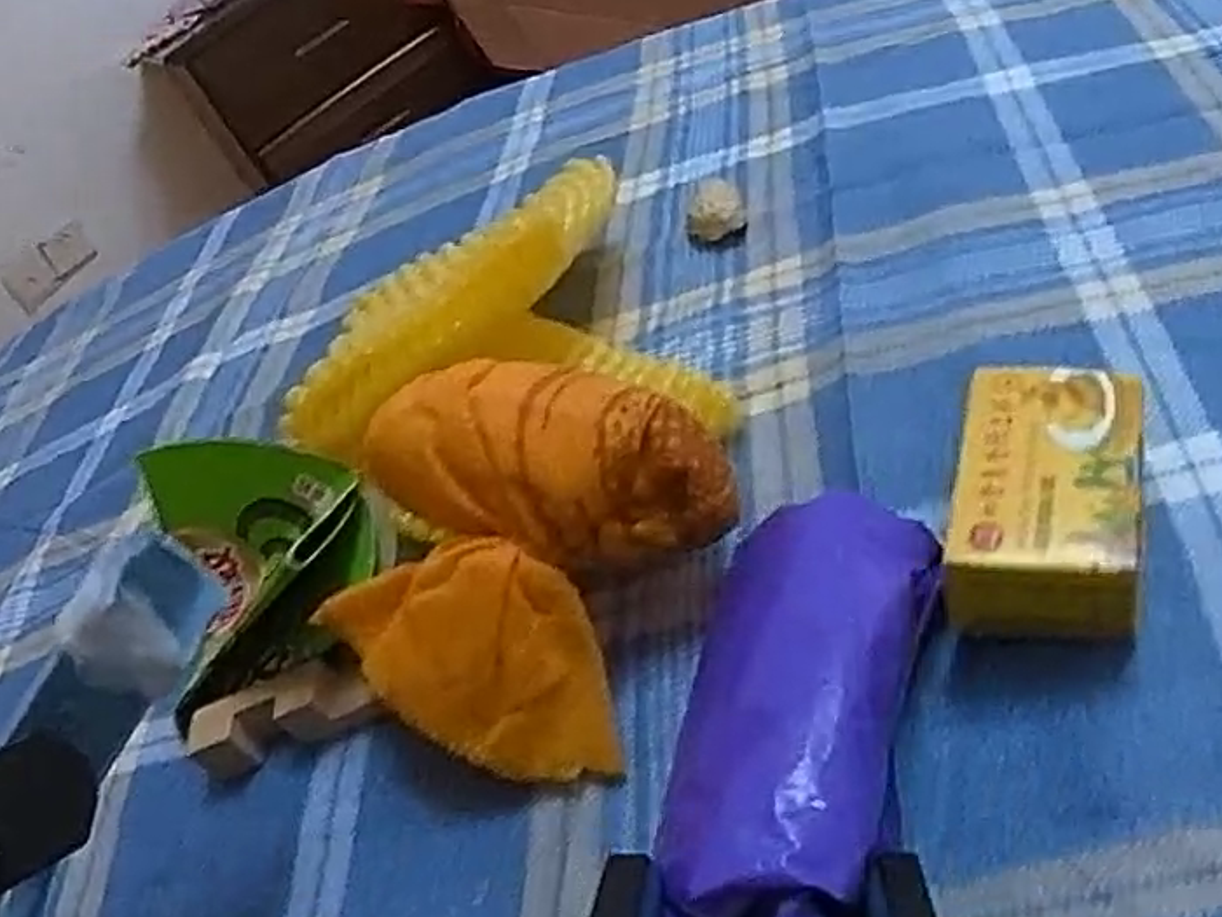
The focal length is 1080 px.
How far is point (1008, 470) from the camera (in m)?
0.147
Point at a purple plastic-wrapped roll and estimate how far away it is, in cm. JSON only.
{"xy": [791, 758], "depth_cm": 12.0}
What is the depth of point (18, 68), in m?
1.351
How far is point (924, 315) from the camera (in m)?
0.203
